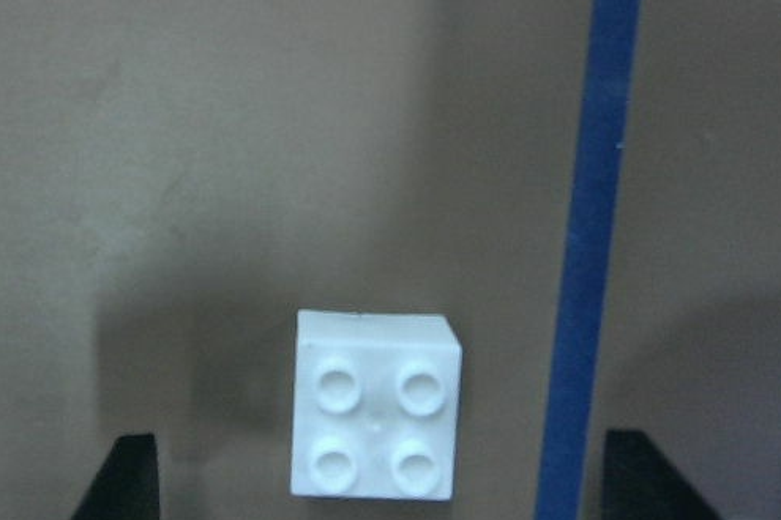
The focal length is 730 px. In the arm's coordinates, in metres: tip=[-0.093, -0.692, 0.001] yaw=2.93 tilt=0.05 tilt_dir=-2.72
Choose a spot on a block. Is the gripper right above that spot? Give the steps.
Block: at (377, 377)
Going straight down, the gripper lands at: (384, 441)
Offset right in the image ≈ -0.002 m
Offset up in the image ≈ 0.019 m
Image right, in the arm's axes = (cos(yaw), sin(yaw)) = (cos(2.93), sin(2.93)) = (-0.978, 0.210)
Image up, in the arm's axes = (-sin(yaw), cos(yaw)) = (-0.210, -0.978)
Move = offset right · image right + offset up · image up = -0.002 · (-0.978, 0.210) + 0.019 · (-0.210, -0.978) = (-0.002, -0.019) m
Target = tip + move = (-0.093, -0.692) + (-0.002, -0.019) = (-0.095, -0.711) m
Length of the move = √((-0.002)² + (-0.019)²) = 0.019 m
Lined up (within 0.02 m)? 0.019 < 0.02, so yes
